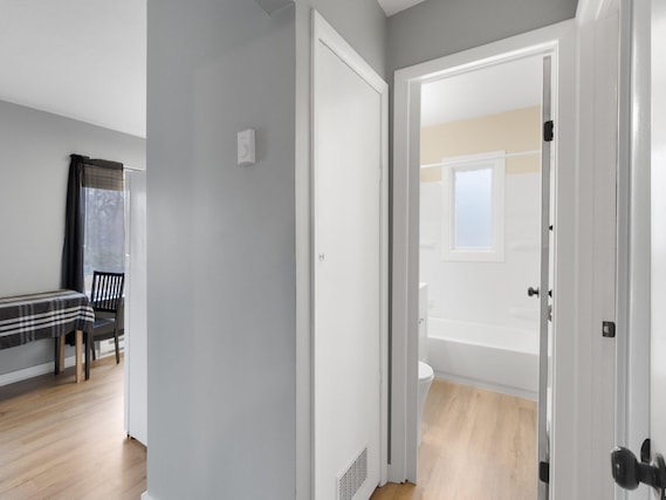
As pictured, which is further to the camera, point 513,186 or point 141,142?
point 141,142

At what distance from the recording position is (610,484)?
1.42 metres

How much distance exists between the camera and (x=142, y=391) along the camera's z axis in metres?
2.13

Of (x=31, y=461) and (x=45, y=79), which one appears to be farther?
(x=45, y=79)

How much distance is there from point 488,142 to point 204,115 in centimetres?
313

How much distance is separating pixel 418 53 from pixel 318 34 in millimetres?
764

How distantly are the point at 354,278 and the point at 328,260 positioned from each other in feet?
0.82

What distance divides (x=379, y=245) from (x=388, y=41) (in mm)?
1112

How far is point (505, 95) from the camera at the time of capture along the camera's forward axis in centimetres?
313

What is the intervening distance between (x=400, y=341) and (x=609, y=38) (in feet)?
5.12

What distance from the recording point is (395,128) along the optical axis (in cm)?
187

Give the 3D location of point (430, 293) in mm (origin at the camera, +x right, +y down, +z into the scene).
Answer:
(1102, 494, 4007)

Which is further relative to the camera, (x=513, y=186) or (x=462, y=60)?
(x=513, y=186)

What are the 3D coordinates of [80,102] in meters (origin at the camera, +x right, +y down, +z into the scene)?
(-2.38, -1.39, 3.16)

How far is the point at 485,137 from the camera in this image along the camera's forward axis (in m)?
3.65

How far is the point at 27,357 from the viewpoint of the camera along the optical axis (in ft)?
10.7

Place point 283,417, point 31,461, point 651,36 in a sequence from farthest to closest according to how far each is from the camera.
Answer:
point 31,461
point 283,417
point 651,36

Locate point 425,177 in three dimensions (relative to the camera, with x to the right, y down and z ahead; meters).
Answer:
(1.06, -0.84, 4.04)

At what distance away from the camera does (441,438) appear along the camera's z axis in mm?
2311

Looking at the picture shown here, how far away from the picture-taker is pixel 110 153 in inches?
156

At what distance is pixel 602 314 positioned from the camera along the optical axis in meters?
1.42

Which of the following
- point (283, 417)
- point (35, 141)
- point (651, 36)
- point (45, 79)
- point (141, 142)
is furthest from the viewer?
point (141, 142)

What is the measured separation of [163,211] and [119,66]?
67.2 inches
